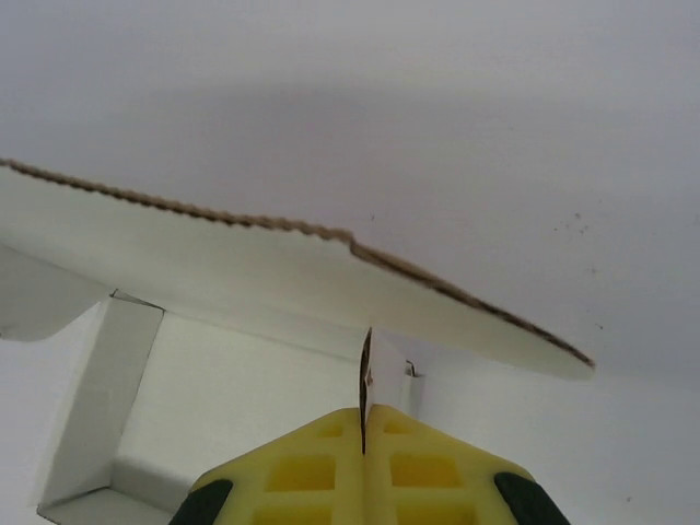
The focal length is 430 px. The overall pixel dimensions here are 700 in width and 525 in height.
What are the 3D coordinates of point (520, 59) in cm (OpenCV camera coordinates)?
(10.3, -12.4, 25.9)

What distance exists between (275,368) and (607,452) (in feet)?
0.527

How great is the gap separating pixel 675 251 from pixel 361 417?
0.201m

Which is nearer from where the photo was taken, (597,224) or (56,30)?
(597,224)

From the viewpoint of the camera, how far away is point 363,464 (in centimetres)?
6.8

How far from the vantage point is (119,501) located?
0.215 meters

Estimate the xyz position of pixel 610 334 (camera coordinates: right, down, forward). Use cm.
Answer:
(12.2, 3.4, 20.0)

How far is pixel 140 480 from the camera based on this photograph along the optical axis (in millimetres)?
222

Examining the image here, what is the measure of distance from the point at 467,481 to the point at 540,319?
0.165 meters

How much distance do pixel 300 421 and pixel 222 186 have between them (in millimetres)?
150

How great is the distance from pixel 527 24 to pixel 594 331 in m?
0.194

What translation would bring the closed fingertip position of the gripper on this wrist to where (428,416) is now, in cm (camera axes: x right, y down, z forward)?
(3.5, 3.8, 11.0)

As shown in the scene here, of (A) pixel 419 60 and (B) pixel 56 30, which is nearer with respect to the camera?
(A) pixel 419 60

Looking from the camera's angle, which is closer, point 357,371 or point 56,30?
point 357,371

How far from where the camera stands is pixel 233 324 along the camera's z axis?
9.17 inches

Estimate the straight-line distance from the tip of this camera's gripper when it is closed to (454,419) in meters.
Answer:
0.124

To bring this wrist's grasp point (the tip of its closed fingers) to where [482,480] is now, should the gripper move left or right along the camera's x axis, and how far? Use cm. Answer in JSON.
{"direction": "right", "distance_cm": 1.8}

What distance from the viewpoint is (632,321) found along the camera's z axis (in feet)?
0.657

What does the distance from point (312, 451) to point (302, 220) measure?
0.610 feet

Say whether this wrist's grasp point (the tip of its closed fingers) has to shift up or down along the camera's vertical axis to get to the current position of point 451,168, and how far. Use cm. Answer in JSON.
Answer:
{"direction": "up", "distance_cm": 8.9}

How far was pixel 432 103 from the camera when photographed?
26.0cm

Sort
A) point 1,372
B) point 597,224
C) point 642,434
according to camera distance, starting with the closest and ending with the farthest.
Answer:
point 642,434 < point 597,224 < point 1,372

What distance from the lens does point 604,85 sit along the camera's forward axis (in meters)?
0.243

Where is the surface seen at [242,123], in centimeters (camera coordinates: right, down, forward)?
(-7.3, -9.3, 28.3)

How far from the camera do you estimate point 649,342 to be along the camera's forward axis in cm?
19.6

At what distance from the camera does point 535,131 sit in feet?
0.792

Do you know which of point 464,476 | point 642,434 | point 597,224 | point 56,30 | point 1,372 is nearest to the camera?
point 464,476
